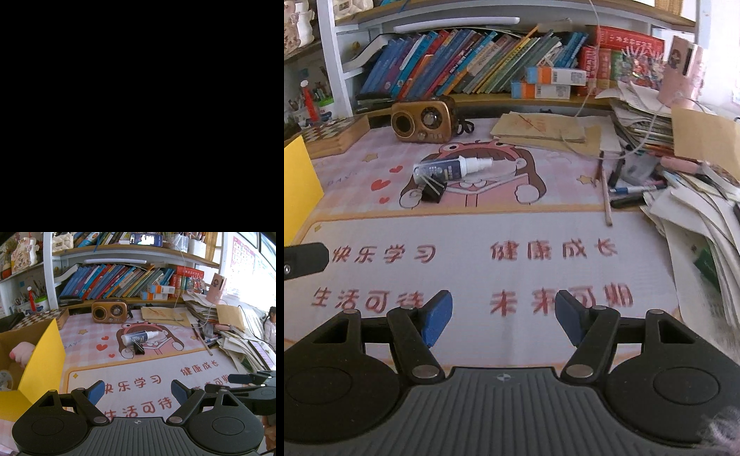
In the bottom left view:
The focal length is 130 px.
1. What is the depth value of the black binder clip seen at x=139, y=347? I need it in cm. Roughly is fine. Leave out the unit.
35
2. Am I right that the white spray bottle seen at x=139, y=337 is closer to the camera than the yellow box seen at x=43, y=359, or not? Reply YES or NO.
NO
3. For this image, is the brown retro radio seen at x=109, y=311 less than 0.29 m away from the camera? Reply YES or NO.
NO
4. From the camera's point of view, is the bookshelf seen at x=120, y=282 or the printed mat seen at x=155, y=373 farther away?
bookshelf
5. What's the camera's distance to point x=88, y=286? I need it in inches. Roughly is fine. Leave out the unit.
22
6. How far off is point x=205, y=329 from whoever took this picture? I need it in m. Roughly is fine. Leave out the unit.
0.48
